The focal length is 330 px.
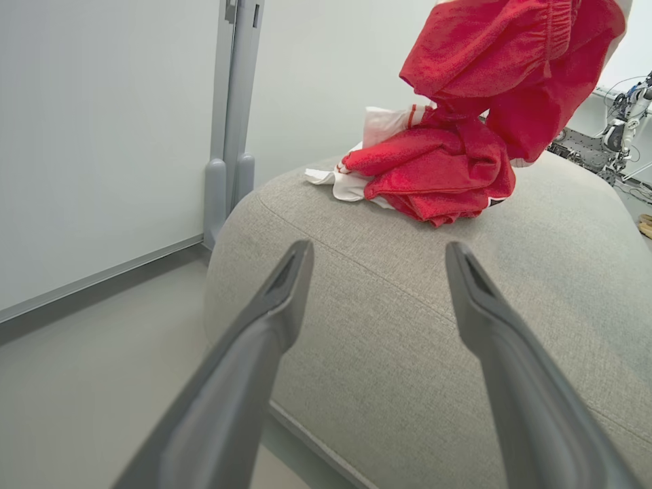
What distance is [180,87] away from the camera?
0.509 m

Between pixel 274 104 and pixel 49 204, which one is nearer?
pixel 49 204

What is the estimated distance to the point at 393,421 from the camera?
292 millimetres

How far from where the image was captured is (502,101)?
0.275 meters

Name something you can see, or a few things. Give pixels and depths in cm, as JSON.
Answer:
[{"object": "heaped garment", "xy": [434, 174], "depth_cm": 30.8}]

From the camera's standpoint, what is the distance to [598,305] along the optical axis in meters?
0.282

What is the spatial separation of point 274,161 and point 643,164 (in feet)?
12.377

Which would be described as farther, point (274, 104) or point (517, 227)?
point (274, 104)

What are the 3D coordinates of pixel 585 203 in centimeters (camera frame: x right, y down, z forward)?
(46.6, -7.3, 53.1)

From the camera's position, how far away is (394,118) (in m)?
0.332

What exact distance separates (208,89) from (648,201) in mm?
3494

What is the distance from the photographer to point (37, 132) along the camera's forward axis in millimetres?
402

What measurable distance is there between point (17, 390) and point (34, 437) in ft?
0.257

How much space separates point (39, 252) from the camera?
0.473m

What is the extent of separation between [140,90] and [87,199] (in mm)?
166

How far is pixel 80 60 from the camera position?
396 millimetres

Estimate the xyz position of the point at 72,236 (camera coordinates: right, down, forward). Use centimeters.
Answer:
(-35.2, -1.2, 49.7)

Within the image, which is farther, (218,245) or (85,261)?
(85,261)
